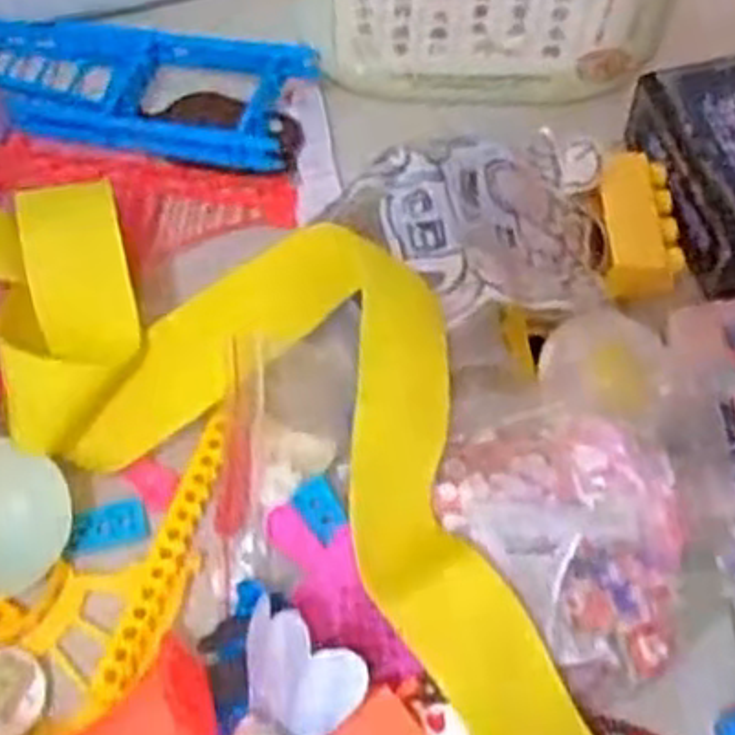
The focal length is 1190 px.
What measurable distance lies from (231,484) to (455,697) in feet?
0.388

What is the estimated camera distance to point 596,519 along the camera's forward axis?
435mm

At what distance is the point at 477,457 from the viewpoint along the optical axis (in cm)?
44.4

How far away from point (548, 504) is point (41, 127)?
0.280 meters

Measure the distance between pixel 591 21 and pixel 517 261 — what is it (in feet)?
0.373

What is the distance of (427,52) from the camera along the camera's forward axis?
519 millimetres

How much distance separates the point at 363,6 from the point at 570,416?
19.2cm

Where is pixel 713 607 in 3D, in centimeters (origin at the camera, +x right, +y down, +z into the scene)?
(11.8, 8.1, 42.9)

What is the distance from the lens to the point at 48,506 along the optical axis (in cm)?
46.6

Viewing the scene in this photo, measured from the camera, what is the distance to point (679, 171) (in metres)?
0.504

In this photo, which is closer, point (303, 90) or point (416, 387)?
point (416, 387)

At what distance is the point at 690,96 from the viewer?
1.675 feet

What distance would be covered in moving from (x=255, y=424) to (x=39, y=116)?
0.185 meters

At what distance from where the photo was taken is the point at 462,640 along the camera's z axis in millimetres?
402

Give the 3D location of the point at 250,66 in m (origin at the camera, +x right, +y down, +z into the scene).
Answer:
(-0.054, -0.139, 0.537)

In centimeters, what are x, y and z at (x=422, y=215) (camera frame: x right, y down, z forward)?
(2.1, -6.0, 46.3)

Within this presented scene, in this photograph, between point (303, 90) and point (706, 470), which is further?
point (303, 90)

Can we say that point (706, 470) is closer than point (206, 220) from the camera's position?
Yes

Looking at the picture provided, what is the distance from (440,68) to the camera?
52.8 centimetres

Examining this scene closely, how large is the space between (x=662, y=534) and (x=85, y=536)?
8.40 inches

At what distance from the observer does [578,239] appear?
509 millimetres
